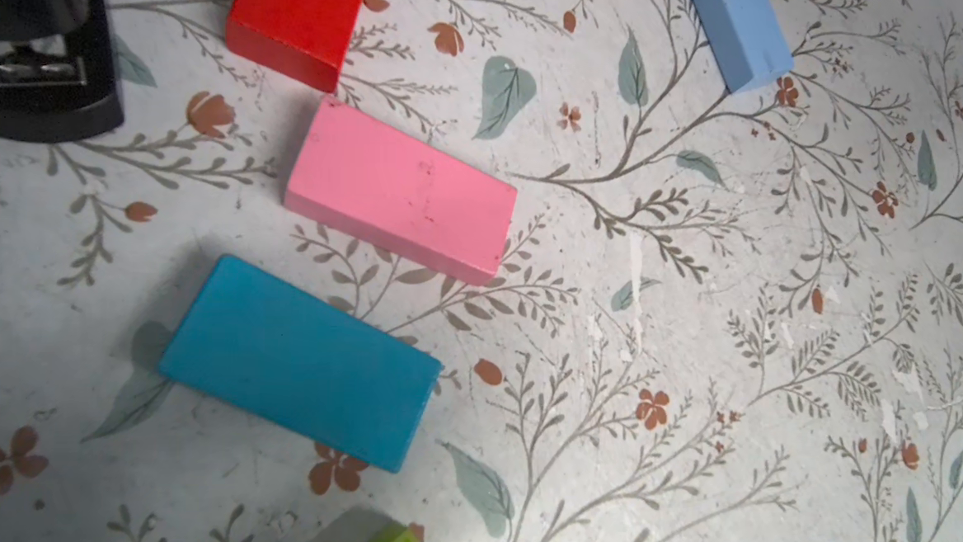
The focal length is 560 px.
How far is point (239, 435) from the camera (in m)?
0.14
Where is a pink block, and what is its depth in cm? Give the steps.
Position in the image: (372, 181)
Endpoints: (301, 150), (506, 237)
Size in pixels = sqrt((506 - 301)^2 + (237 - 150)^2) = 223 px
True size ≈ 6.0 cm
Depth = focal length * true size / size in pixels = 560 * 6.0 / 223 = 15.1 cm
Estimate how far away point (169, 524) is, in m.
0.13
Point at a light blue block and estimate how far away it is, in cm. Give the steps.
Position in the image: (267, 349)
Endpoints: (189, 312), (422, 413)
Size in pixels = sqrt((422 - 189)^2 + (413 - 312)^2) = 254 px
True size ≈ 5.9 cm
Depth = focal length * true size / size in pixels = 560 * 5.9 / 254 = 13.0 cm
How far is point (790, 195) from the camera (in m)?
0.25
